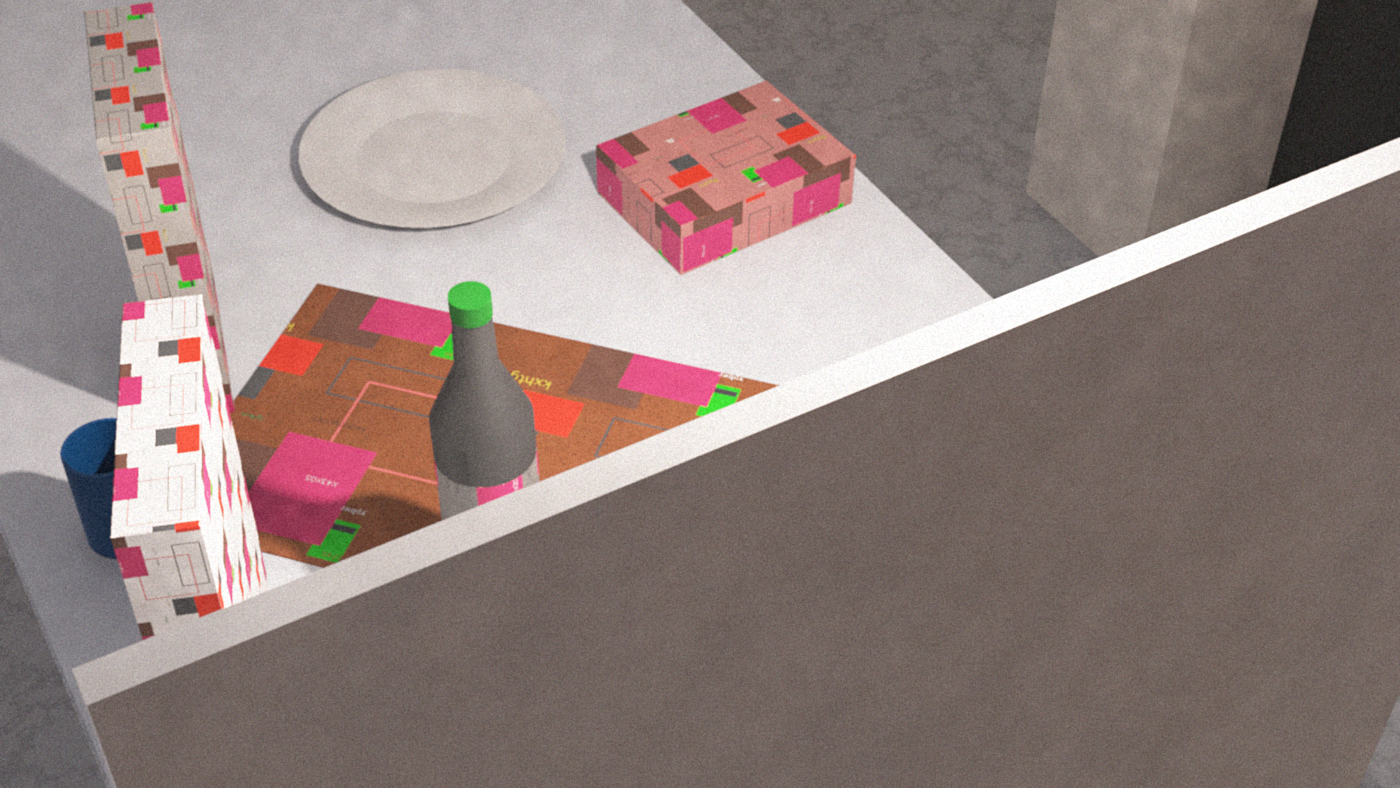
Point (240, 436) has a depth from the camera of 1.61 m.
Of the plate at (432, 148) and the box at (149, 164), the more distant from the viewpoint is the plate.
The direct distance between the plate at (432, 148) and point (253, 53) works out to 0.27 m.
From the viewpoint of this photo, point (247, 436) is 1.61 m away.
